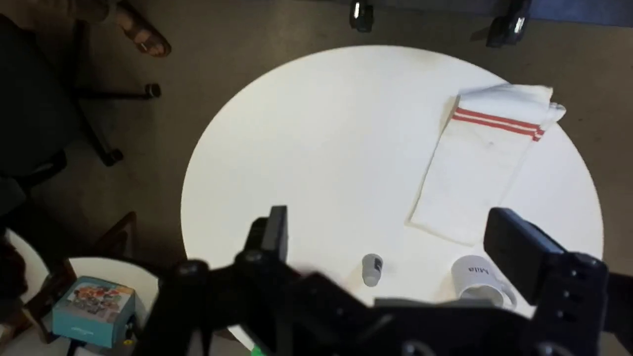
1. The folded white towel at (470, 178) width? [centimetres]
Around 15.3 cm.
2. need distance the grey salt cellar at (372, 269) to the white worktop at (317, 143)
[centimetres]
Around 29.2 cm.
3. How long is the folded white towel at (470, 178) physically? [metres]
Around 0.324 m.
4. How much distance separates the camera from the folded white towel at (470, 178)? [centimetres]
Around 69.4 cm.
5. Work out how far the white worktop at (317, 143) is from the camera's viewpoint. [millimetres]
Around 759 mm.
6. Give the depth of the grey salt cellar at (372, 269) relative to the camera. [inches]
Around 30.4 in.
